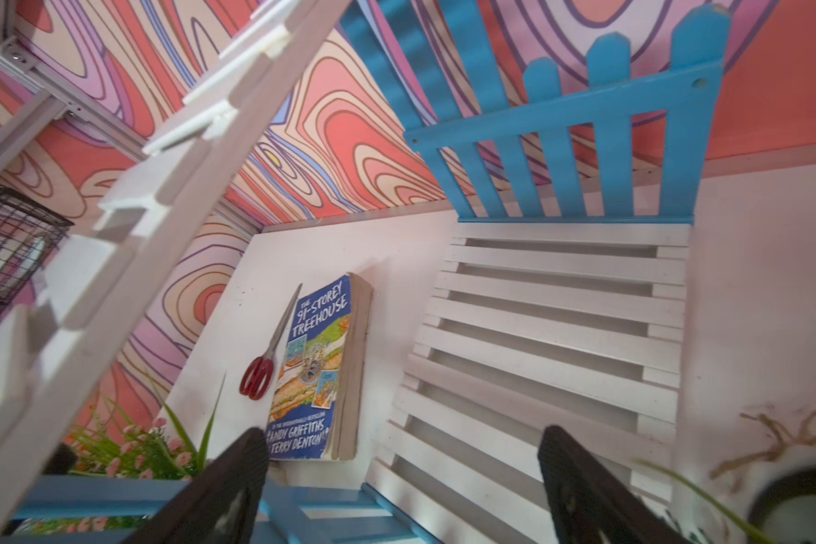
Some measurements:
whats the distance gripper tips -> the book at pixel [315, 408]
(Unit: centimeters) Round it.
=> 29 cm.
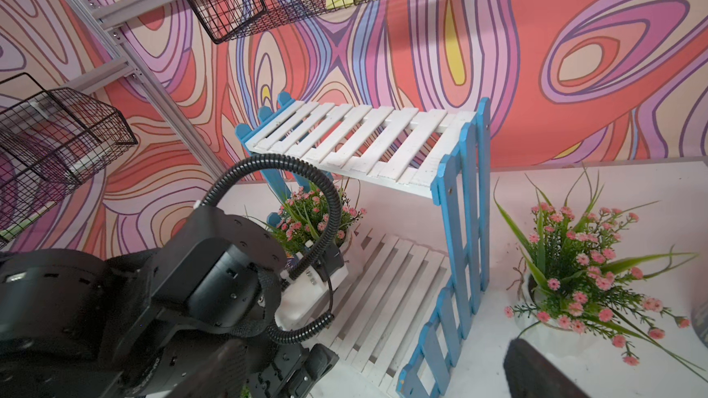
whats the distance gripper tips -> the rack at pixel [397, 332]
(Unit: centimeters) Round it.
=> 34 cm.
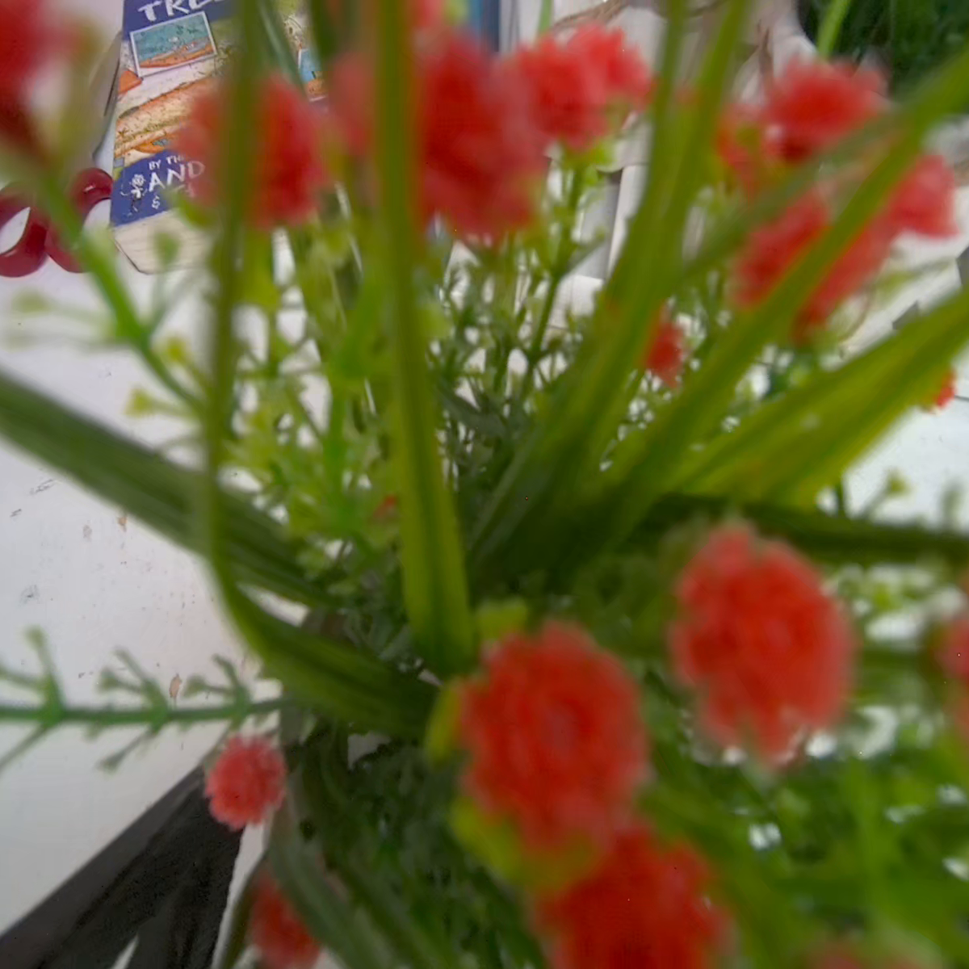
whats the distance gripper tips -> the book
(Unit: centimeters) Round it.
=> 35 cm.
